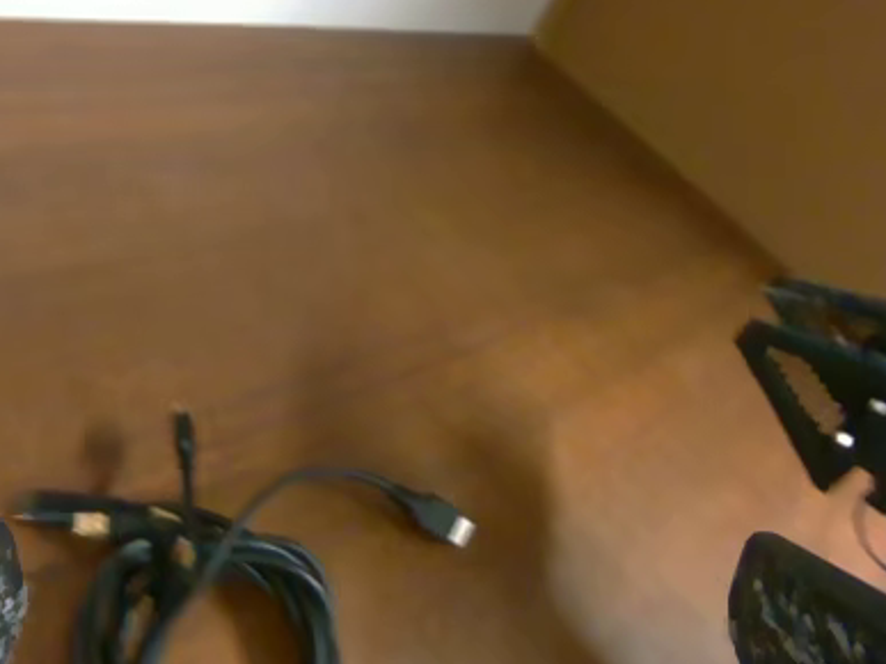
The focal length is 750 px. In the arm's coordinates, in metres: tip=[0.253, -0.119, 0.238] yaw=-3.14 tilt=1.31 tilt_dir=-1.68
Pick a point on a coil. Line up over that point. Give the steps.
Coil: at (218, 605)
Where the gripper would land: below the image
Offset right in the image ≈ 0.024 m
Offset up in the image ≈ 0.110 m
Image right, in the arm's axes = (cos(yaw), sin(yaw)) = (cos(-3.14), sin(-3.14)) = (-1.000, -0.002)
Image up, in the arm's axes = (-sin(yaw), cos(yaw)) = (0.002, -1.000)
Move = offset right × image right + offset up × image up = 0.024 × (-1.000, -0.002) + 0.110 × (0.002, -1.000) = (-0.024, -0.110) m
Target = tip + move = (0.253, -0.119) + (-0.024, -0.110) = (0.229, -0.229) m
Length of the move = √((-0.024)² + (-0.110)²) = 0.113 m
Already lined up (within 0.02 m)? 0.113 ≥ 0.02, so no
